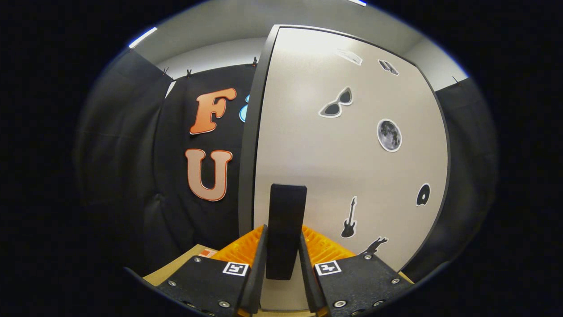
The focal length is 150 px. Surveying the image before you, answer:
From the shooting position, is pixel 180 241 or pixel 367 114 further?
pixel 180 241

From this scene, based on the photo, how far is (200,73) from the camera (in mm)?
725

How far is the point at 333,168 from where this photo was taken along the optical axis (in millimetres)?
148

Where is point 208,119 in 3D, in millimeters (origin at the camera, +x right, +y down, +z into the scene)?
(-385, -242, 681)

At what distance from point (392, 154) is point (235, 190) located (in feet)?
2.113

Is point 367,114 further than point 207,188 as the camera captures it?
No

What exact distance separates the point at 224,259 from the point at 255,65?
0.991 meters

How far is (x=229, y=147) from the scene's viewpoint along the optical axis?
66.0cm

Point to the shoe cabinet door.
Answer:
(351, 168)

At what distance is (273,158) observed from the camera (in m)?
0.152

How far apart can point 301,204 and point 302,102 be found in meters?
0.124

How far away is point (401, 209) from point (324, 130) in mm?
166

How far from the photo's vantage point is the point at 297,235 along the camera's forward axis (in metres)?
0.109

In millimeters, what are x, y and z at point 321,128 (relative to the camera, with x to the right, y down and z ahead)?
(43, -37, 152)

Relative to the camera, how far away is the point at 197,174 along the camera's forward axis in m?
0.669

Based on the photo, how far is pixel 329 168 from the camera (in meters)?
0.149

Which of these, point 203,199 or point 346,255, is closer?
point 346,255

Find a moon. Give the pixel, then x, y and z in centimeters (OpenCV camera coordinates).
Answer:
(389, 135), at (13.6, -3.5, 14.6)

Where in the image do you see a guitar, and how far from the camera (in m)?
[349,220], 0.142 m

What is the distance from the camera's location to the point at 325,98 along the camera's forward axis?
0.153 m
